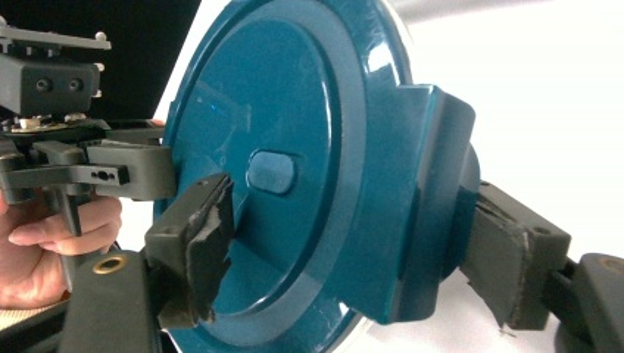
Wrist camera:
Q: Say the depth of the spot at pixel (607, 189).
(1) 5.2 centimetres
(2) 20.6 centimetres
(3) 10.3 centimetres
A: 3
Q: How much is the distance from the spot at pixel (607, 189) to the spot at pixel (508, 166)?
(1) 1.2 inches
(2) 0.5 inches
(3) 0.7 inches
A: 1
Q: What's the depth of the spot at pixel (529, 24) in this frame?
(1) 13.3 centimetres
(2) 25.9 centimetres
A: 1
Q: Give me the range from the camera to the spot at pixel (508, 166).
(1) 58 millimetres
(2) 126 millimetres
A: 2
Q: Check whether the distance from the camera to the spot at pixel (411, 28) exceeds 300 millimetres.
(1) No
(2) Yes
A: 1
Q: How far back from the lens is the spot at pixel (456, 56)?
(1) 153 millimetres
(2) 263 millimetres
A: 1
